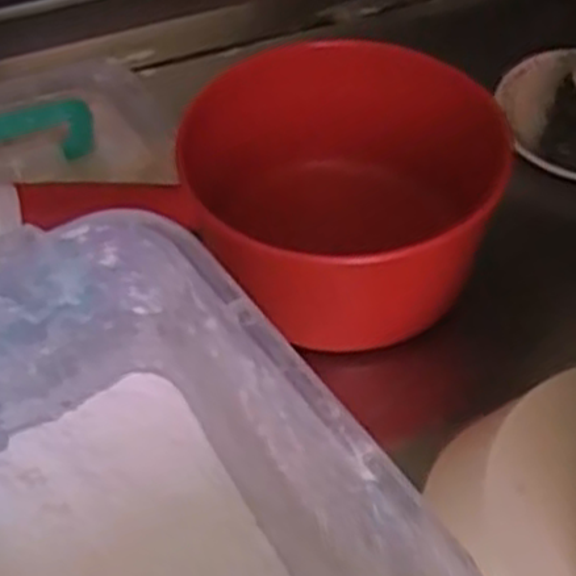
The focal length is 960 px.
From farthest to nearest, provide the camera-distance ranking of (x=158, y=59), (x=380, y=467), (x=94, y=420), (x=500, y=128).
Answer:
(x=158, y=59)
(x=500, y=128)
(x=94, y=420)
(x=380, y=467)

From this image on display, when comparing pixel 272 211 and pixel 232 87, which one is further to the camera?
pixel 272 211

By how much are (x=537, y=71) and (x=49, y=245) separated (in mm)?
430

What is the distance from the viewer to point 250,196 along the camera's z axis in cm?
66.5

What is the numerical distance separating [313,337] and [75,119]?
23.0 cm

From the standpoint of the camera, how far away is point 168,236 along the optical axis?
0.43 metres

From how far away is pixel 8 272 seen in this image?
42.6 centimetres

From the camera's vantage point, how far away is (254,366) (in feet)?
1.31

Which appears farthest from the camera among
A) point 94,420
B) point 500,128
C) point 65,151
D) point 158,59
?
point 158,59

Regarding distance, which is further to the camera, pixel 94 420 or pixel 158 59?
pixel 158 59

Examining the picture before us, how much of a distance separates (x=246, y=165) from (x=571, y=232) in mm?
239

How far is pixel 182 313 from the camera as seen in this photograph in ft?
1.50

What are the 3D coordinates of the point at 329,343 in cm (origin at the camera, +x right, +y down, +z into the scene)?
(2.4, 3.2, 55.6)

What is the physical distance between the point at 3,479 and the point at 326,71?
329 mm

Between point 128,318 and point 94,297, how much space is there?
25mm

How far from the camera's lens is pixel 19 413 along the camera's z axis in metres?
0.48

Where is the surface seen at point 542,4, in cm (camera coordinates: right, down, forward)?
(23.9, -26.6, 90.1)

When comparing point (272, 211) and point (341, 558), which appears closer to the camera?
point (341, 558)

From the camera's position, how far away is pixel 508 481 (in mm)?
458

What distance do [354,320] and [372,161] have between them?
0.20 meters

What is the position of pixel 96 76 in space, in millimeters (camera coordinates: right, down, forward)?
(-145, -160, 724)

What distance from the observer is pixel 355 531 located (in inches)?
13.96

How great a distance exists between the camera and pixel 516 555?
438 mm
